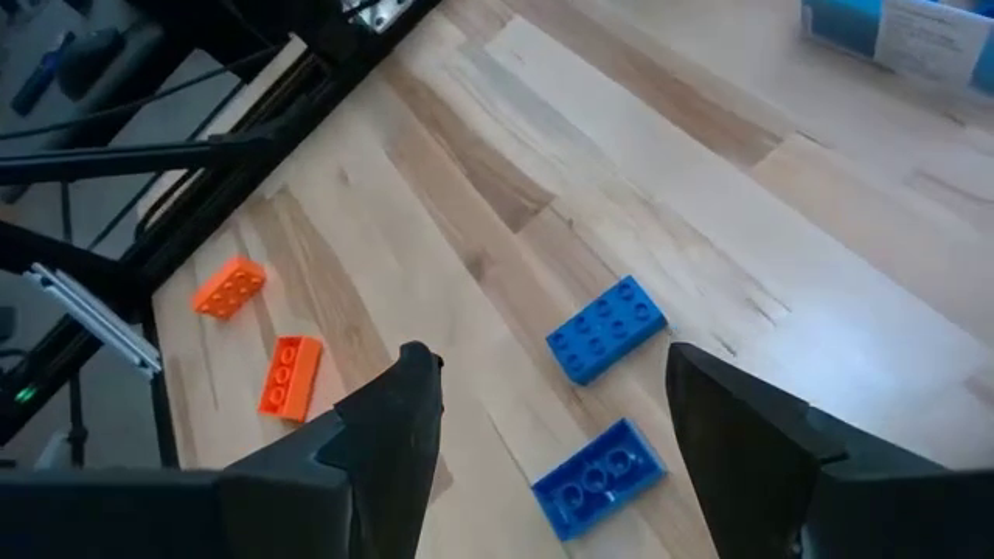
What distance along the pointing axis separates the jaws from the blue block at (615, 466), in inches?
Still 4.7 in.

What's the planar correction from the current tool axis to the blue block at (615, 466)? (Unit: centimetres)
Move the gripper 4.7 cm to the right and 12.8 cm down.

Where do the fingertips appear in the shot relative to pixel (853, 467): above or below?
The fingertips appear above pixel (853, 467) in the shot.

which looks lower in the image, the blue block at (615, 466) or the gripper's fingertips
In the image, the blue block at (615, 466) appears lower than the gripper's fingertips.

